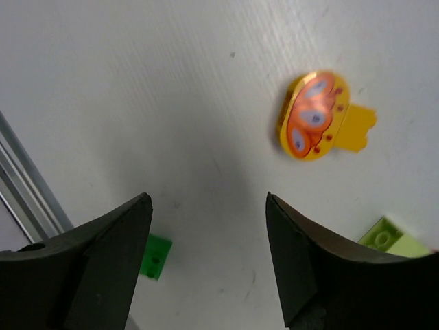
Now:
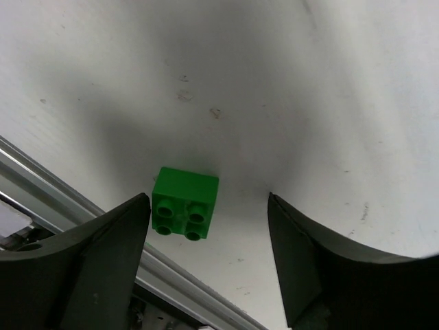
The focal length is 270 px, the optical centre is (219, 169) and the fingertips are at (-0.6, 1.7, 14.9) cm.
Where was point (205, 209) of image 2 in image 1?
[161, 256]
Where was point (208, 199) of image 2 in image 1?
[164, 251]
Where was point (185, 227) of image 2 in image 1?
[147, 267]
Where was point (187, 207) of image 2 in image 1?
[151, 253]
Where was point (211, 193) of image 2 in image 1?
[166, 249]
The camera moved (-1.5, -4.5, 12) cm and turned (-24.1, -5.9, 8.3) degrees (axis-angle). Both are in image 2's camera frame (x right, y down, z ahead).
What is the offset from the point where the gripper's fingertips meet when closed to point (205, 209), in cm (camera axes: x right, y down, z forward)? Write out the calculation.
Same point in image 1: (161, 256)
Lens distortion: small
With the camera's turn undone = (161, 256) rotated by (24.1, 5.9, -8.3) degrees = (196, 144)
Disparity in y = 144 - 209 = -65 px
Pixels from centre = 144 - 169 = -25 px
Depth = (focal length · move down - pixels from centre · move ahead) / disparity = (270 · (-4.5) - (-25) · 12) / (-65) = (-1215 - (-300)) / (-65) = -915 / (-65) = 14.1 cm
Right of the camera = (x - centre x) · depth / focal length = (205 - 219) · 14.1 / 270 = -0.7 cm
Down from the camera = (y - centre y) · depth / focal length = (209 - 169) · 14.1 / 270 = 2.1 cm
From the fingertips = (right, down, depth) - fingertips = (-0.7, 2.1, 14.1) - (-0.6, 1.7, 14.9) = (-0.1, 0.4, -0.8) cm
If I closed now, would that point be between the fingertips? yes
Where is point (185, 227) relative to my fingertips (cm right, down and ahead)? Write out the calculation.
Same point in image 1: (147, 267)
Lens distortion: small
With the camera's turn undone = (147, 267) rotated by (24.1, 5.9, -8.3) degrees = (186, 156)
Disparity in y = 156 - 227 = -71 px
Pixels from centre = 156 - 169 = -13 px
Depth = (focal length · move down - pixels from centre · move ahead) / disparity = (270 · (-4.5) - (-13) · 12) / (-71) = (-1215 - (-156)) / (-71) = -1059 / (-71) = 14.9 cm
Right of the camera = (x - centre x) · depth / focal length = (185 - 219) · 14.9 / 270 = -1.9 cm
Down from the camera = (y - centre y) · depth / focal length = (227 - 169) · 14.9 / 270 = 3.2 cm
From the fingertips = (right, down, depth) - fingertips = (-1.9, 3.2, 14.9) - (-0.6, 1.7, 14.9) = (-1.3, 1.5, 0.0) cm
If I closed now, would that point be between the fingertips? yes
